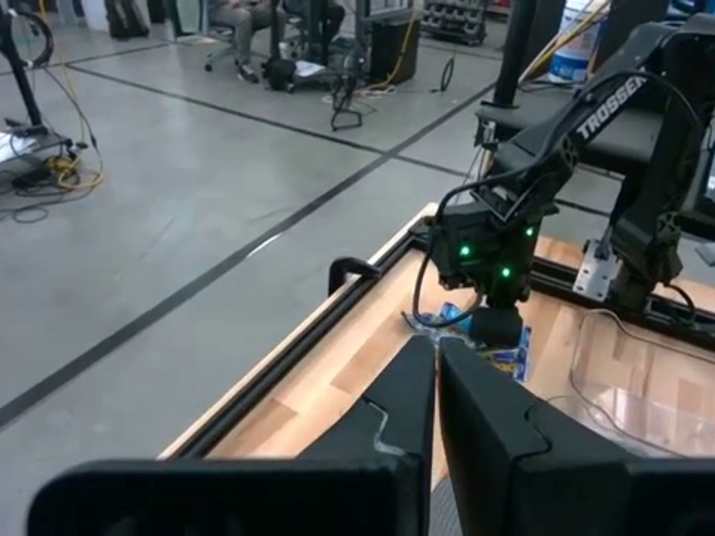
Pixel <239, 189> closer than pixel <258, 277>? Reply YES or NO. NO
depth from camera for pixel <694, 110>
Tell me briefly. About 0.53m from the camera.
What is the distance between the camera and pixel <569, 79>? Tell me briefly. Approximately 1.23m.
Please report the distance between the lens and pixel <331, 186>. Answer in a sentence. The depth is 2.83m.
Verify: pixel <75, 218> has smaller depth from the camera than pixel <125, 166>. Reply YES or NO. YES
